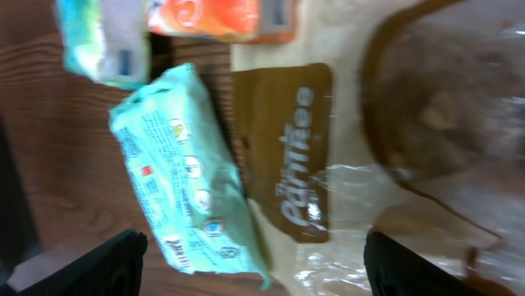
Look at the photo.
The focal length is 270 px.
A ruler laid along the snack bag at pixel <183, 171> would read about 0.113 meters.
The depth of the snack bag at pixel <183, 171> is 0.143 meters.
